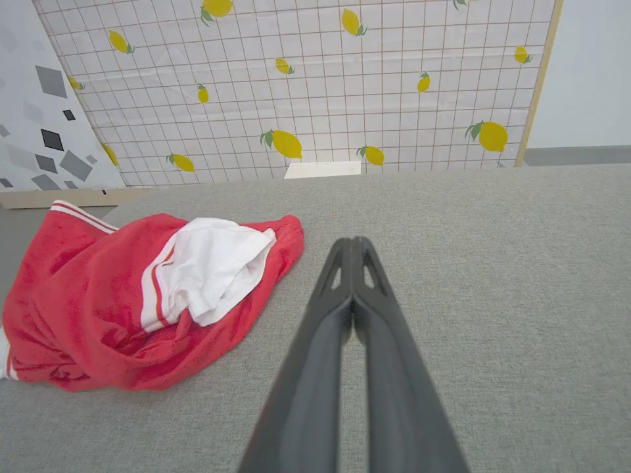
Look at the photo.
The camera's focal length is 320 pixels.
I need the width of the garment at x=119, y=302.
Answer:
7.7 inches
